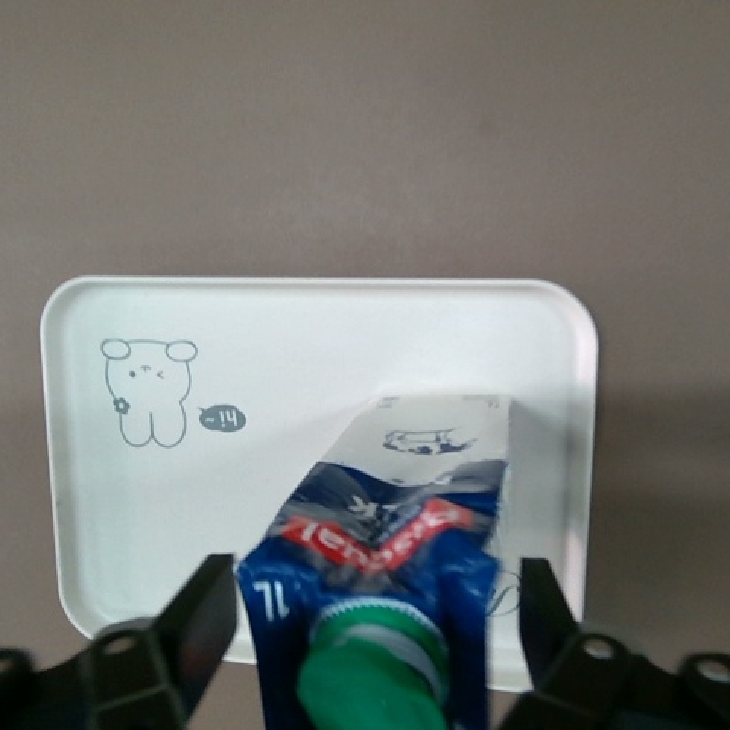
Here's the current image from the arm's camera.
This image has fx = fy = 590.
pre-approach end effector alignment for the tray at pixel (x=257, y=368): 7.9 centimeters to the left, 4.0 centimeters up
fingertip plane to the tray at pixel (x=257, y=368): 17.0 centimeters
